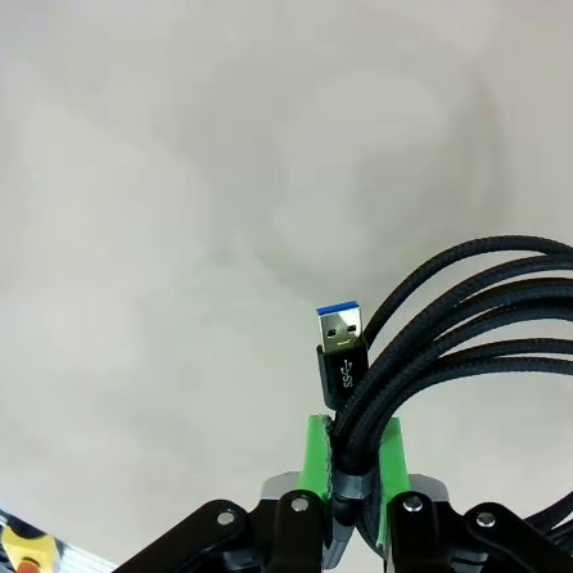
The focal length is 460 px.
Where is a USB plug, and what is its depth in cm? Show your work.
Pixel: (342, 350)
Edge pixels: (336, 305), (348, 398)
Apparent span = √((348 − 336)² + (398 − 305)²) = 94 px
Actual span ≈ 2.8 cm
Depth = focal length × actual span ÷ apparent span = 460 × 2.8 ÷ 94 = 13.7 cm
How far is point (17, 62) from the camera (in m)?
0.178
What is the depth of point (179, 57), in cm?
18.5
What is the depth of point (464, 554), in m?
0.091
